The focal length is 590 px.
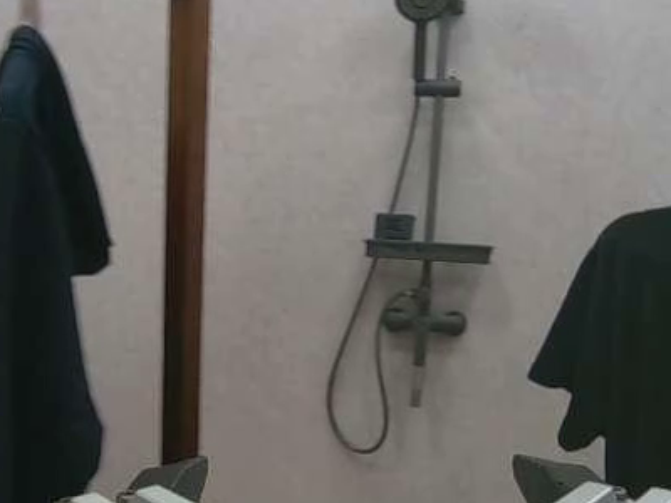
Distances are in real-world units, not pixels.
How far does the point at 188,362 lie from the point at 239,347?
0.711 metres

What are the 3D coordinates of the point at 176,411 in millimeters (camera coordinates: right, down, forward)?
(-199, 200, 710)

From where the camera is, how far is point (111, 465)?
142.6 centimetres

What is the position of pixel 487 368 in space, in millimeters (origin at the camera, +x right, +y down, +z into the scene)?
(342, 266, 1328)

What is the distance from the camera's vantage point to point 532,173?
4.361 ft

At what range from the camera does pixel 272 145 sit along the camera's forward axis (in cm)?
141.8

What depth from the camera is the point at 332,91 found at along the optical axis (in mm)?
1399

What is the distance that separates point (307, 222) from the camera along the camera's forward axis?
140.1cm

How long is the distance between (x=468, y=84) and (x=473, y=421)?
0.757 meters

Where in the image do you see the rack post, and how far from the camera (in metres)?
(188, 175), 0.702 metres

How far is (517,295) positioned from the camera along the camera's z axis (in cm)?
132.3

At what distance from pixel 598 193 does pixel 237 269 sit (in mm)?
828

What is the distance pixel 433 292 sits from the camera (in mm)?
1354

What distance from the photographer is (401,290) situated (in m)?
1.343

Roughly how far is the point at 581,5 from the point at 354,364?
3.023 ft
